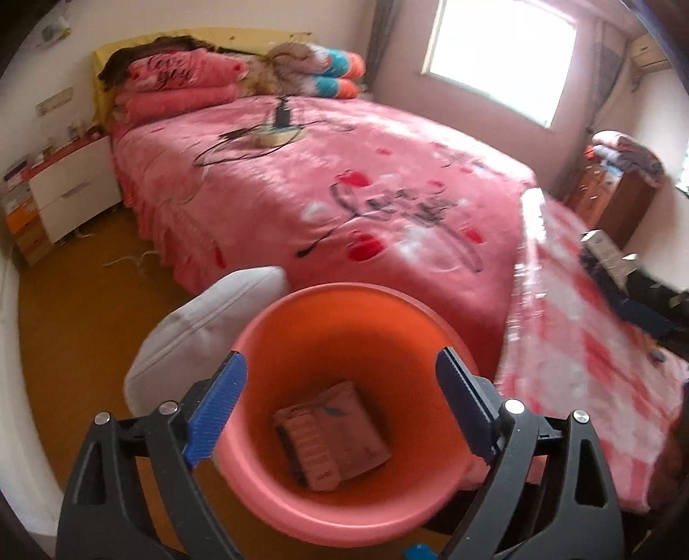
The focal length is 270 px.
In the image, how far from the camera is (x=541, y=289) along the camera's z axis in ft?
0.661

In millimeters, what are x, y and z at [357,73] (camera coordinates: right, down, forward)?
(133, -1619, 1589)

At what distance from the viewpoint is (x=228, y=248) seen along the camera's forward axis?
0.421 m

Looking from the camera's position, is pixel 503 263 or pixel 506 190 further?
pixel 506 190

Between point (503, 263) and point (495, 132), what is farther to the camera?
point (495, 132)

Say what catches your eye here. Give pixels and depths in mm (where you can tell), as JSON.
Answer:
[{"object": "white cushion", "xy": [203, 328], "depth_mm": 239}, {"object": "small box", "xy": [607, 254]}, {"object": "pink cover", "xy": [345, 181], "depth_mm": 507}, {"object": "crumpled brown packet", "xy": [332, 440], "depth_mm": 317}, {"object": "orange-pink bin", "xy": [302, 508]}, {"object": "wooden floor", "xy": [78, 310]}]

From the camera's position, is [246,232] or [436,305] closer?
[436,305]

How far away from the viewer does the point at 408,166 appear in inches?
25.32

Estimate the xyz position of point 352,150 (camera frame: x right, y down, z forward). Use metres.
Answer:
(0.033, -0.358, 0.665)

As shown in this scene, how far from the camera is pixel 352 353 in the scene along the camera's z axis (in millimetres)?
314

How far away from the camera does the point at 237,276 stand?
0.285 meters

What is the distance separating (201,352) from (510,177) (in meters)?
1.127

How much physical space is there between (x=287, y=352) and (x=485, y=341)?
0.226m

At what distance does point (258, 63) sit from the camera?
121.4cm

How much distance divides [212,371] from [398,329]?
0.203 meters

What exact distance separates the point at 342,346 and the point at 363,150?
58.9 centimetres

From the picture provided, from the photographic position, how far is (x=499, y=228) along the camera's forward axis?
485 millimetres

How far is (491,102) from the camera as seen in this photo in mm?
1821
